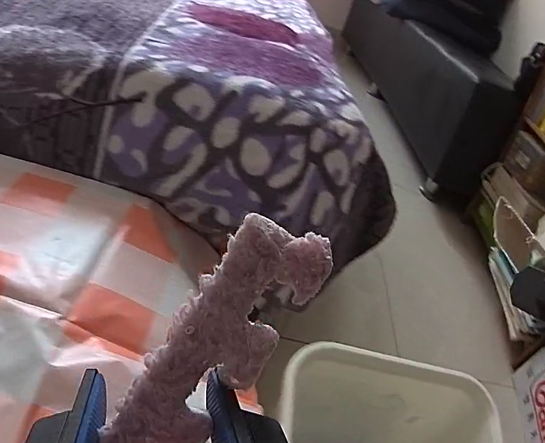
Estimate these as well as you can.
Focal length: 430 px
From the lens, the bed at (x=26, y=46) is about 15.6 in away.
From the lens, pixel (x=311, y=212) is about 16.9 in away.
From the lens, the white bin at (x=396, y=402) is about 14.6 in away.
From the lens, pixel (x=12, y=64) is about 14.8 in away.
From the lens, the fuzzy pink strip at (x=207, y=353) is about 3.9 in away.
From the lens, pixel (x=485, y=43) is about 57.3 in away.
